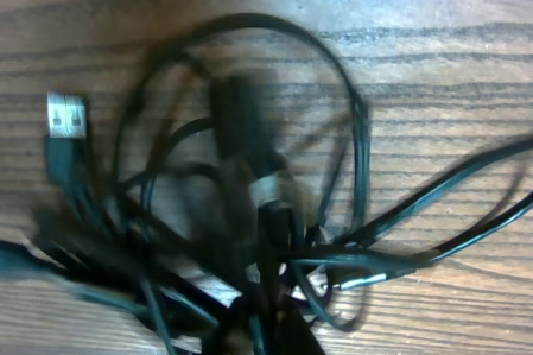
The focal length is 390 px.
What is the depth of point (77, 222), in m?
0.15
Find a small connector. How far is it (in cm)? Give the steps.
Position in the image: (67, 108)
Edges: (67, 95), (67, 137)
Size in the image = 137 - 95 = 42 px
Real size ≈ 1.5 cm
Depth = focal length × real size / size in the image = 390 × 1.5 / 42 = 13.9 cm
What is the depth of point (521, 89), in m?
0.15
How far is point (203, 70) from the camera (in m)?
0.14
